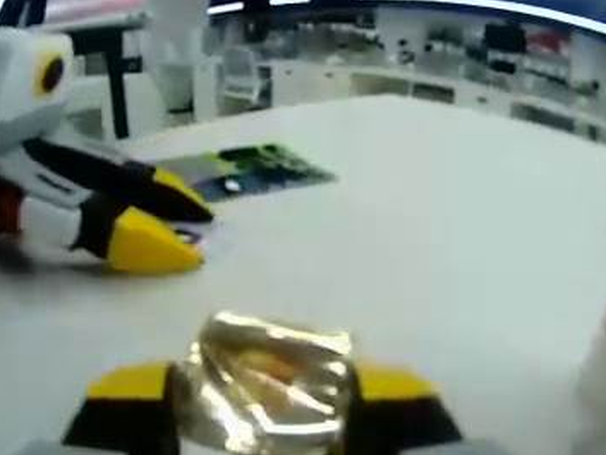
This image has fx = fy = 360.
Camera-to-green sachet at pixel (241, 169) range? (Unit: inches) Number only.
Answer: 13.0
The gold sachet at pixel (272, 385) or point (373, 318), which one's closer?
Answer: gold sachet at pixel (272, 385)
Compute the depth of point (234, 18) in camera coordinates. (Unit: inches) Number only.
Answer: 175.0
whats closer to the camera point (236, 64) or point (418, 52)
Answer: point (236, 64)
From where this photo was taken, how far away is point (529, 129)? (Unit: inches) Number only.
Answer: 27.6
